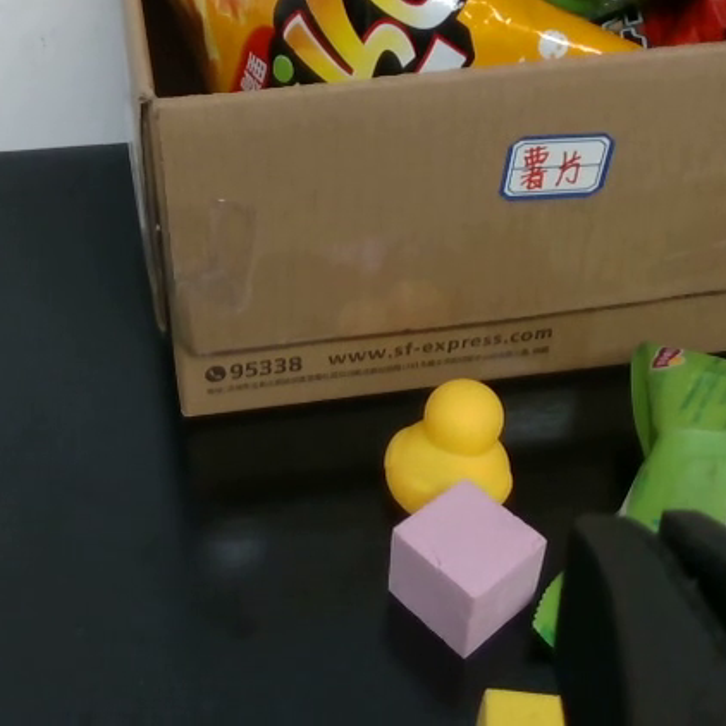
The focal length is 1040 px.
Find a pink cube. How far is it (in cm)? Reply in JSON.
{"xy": [465, 558], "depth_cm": 35.0}
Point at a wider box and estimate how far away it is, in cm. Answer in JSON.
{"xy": [350, 239], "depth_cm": 38.4}
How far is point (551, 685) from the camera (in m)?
0.348
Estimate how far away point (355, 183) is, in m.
0.365
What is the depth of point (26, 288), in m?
0.519
